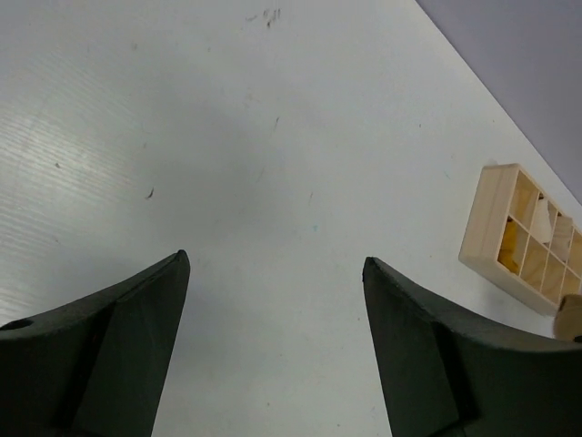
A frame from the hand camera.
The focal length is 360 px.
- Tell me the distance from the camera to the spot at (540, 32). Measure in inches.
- 17.6 inches
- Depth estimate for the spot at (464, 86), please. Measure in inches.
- 20.9 inches
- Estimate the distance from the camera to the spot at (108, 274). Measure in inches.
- 11.2 inches
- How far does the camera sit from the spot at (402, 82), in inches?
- 18.1 inches
